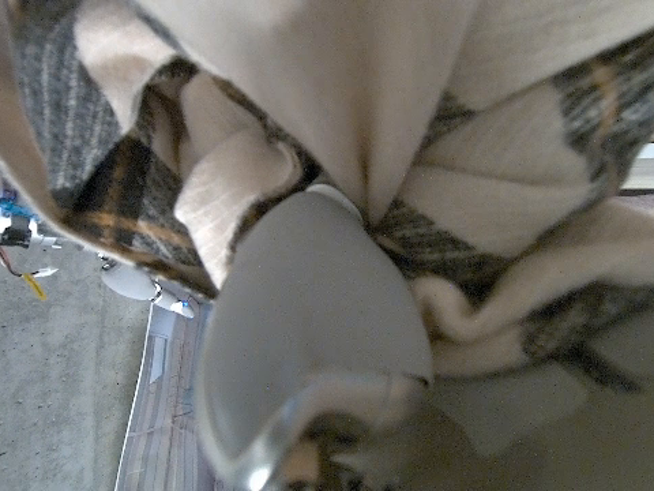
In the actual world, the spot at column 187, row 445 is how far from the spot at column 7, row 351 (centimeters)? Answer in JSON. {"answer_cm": 46}
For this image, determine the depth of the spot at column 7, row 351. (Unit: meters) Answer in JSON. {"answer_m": 0.67}
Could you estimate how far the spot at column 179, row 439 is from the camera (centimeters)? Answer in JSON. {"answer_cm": 86}
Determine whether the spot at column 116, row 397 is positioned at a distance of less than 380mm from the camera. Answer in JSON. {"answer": false}
